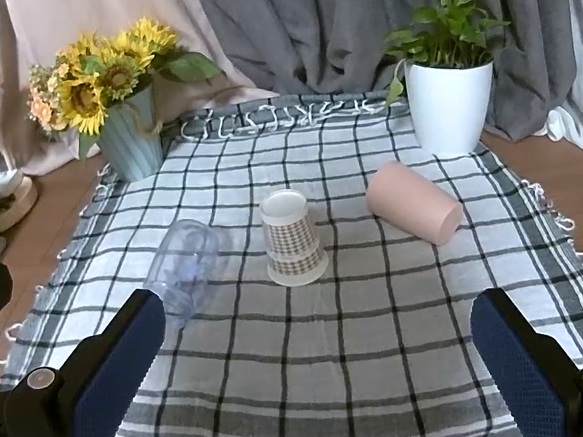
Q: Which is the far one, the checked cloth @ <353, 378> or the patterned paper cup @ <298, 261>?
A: The patterned paper cup
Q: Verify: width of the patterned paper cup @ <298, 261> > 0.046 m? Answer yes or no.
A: Yes
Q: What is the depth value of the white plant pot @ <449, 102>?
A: 56.8 cm
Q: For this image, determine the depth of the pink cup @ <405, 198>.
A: 47.1 cm
